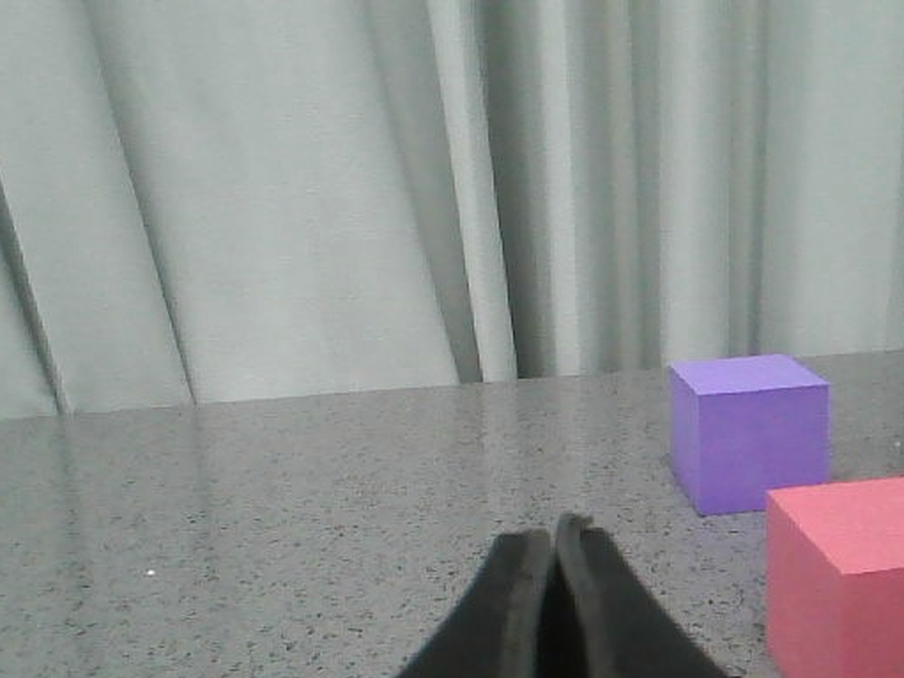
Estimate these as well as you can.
Q1. From this vantage point, how far off is the purple cube at (749, 415) (inches)?
A1. About 16 in

Q2. What gripper opening do I need for the purple cube at (749, 415) (inches)?
A2. About 3 in

